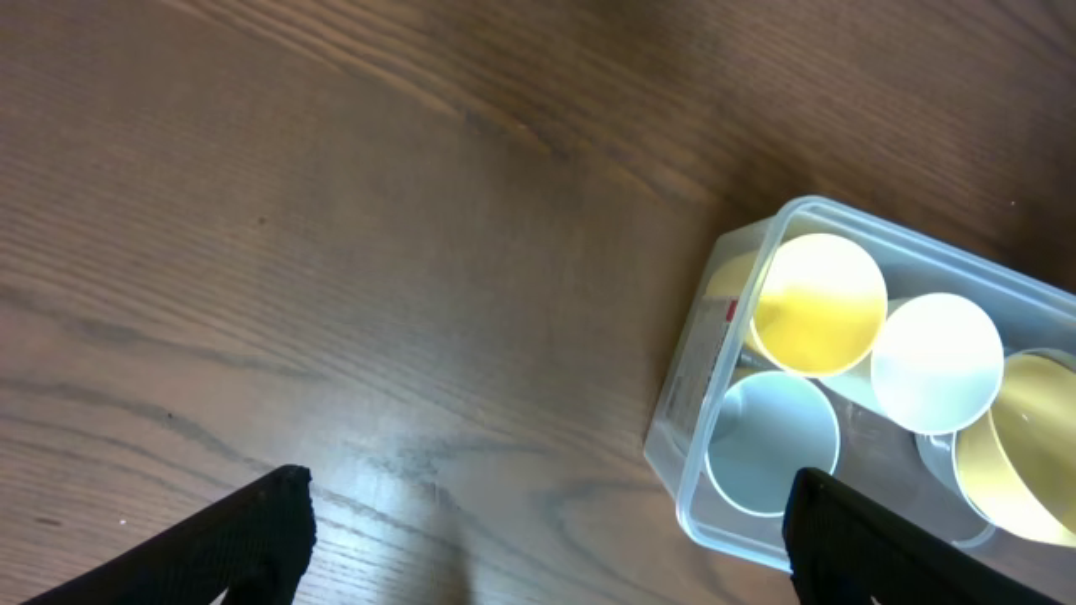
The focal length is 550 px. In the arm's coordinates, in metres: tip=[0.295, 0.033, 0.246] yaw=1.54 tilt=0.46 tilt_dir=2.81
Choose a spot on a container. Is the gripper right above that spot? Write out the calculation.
Container: pixel (1029, 308)
Spot straight below the gripper: (481, 347)
Gap right in the image: about 0.295 m
Gap up in the image: about 0.031 m
Image right, in the arm's axes = (cos(yaw), sin(yaw)) = (cos(1.54), sin(1.54)) = (0.031, 1.000)
Image up, in the arm's axes = (-sin(yaw), cos(yaw)) = (-1.000, 0.031)
Move = gap right * image right + gap up * image up = 0.295 * (0.031, 1.000) + 0.031 * (-1.000, 0.031) = (-0.022, 0.296) m
New position = tip + move = (0.295, 0.033) + (-0.022, 0.296) = (0.273, 0.329) m
Length of the move = sqrt((-0.022)^2 + 0.296^2) = 0.297 m
Lined up (within 0.02 m)? 0.297 >= 0.02, so no
